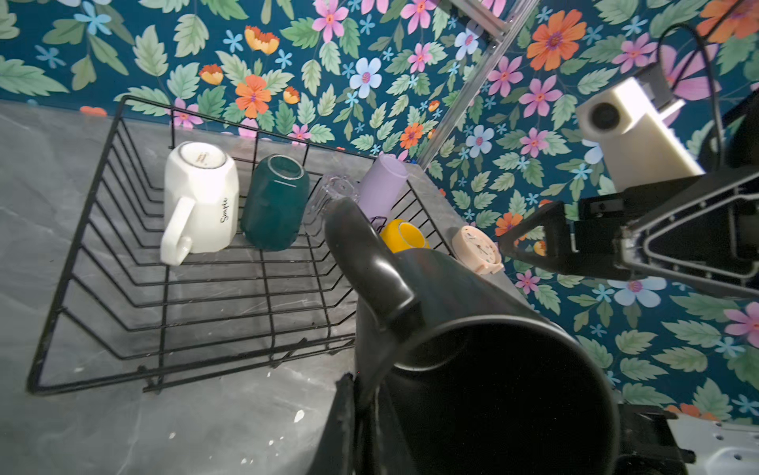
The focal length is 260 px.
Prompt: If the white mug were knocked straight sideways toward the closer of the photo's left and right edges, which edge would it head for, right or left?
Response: left

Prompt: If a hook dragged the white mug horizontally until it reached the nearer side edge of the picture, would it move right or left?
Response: left

